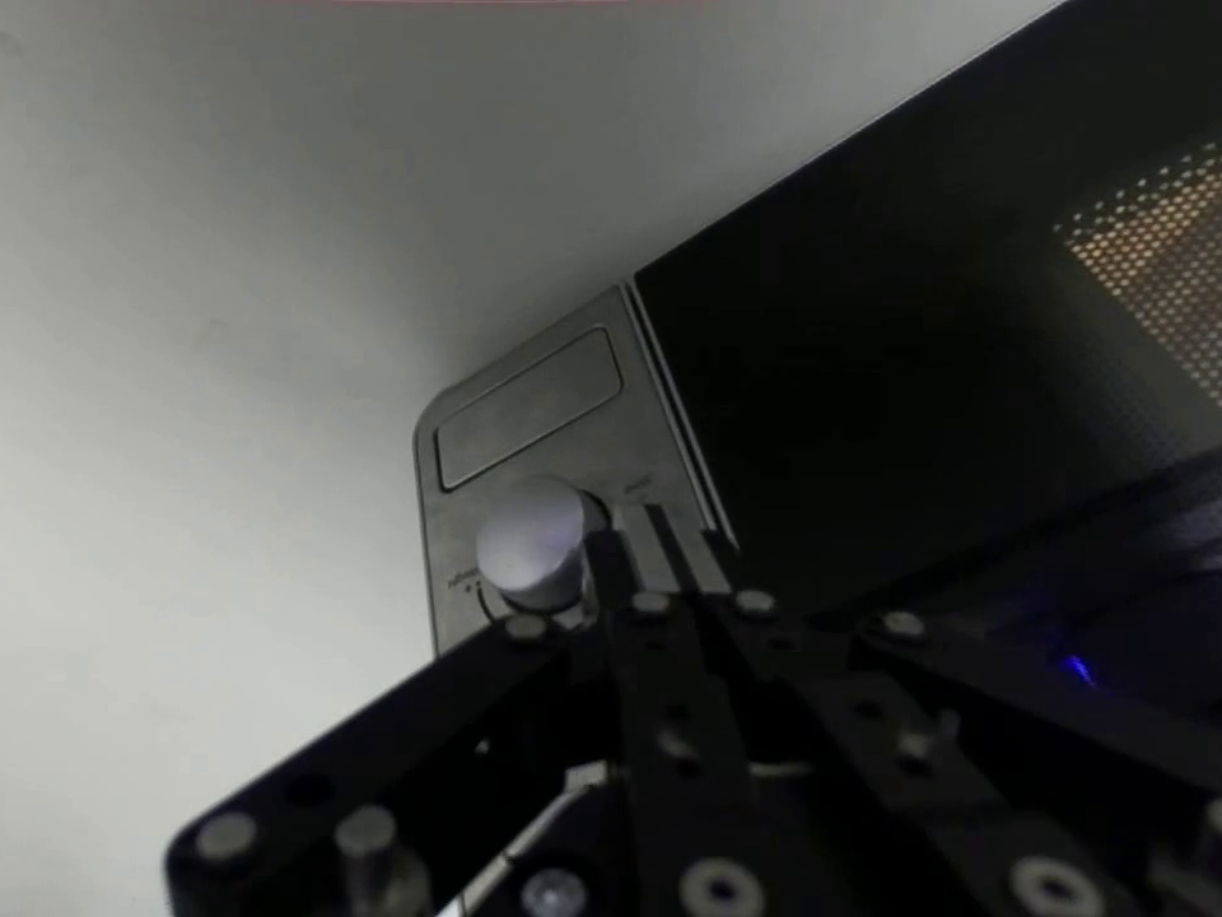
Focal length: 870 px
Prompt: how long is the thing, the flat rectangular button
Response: 58 mm or so.

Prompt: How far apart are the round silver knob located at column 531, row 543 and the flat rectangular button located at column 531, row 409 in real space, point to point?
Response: Just about 49 mm.

